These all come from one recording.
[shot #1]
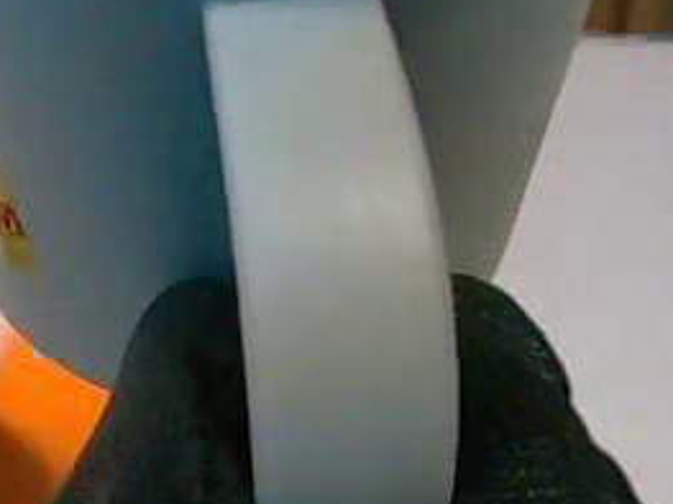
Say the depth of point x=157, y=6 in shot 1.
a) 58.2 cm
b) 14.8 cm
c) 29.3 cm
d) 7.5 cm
d)
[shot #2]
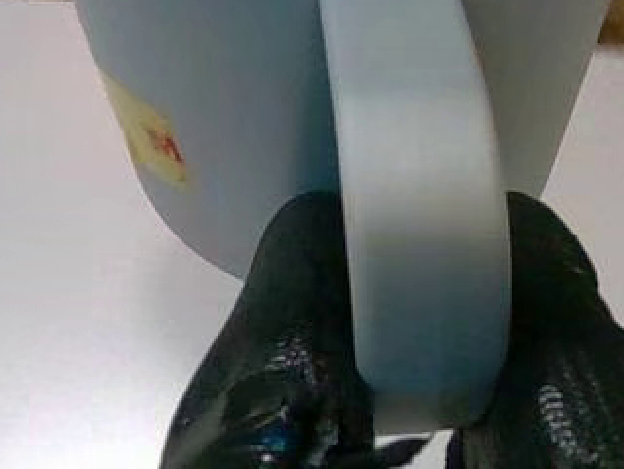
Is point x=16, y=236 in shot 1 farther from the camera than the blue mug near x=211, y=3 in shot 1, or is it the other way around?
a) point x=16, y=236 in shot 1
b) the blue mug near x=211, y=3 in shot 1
a)
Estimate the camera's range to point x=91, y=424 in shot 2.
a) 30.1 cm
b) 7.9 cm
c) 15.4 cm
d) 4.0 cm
a)
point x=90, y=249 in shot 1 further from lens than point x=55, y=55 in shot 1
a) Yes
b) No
a)
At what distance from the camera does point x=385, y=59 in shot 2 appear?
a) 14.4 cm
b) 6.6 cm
b)
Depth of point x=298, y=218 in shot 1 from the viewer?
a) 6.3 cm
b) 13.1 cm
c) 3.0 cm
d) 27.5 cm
a)
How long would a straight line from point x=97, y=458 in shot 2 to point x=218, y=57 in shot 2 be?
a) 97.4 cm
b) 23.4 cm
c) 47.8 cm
b)
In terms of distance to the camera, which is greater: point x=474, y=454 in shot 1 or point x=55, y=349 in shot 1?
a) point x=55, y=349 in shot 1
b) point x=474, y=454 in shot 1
a)
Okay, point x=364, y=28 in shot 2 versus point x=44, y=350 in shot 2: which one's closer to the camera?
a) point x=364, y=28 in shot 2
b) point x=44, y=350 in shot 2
a)
